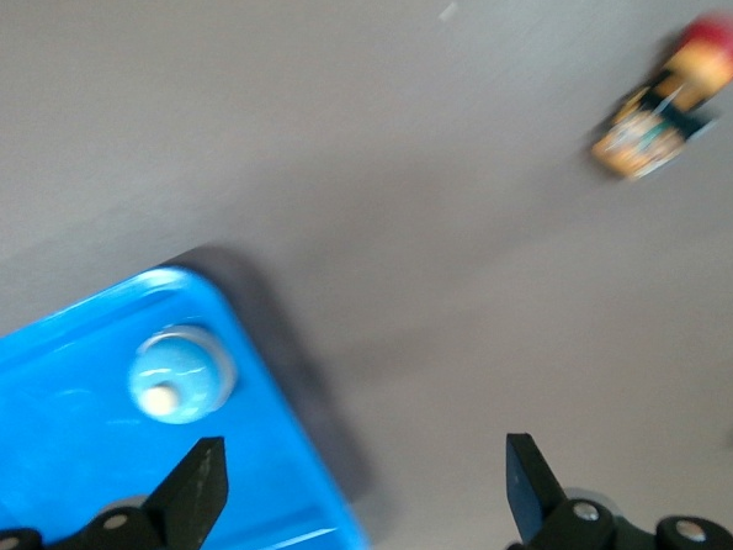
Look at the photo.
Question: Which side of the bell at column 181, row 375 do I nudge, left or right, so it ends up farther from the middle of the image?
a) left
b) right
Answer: b) right

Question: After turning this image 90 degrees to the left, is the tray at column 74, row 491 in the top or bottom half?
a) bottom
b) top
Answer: a) bottom

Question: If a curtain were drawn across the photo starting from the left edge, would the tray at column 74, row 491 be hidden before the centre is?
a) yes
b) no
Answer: a) yes

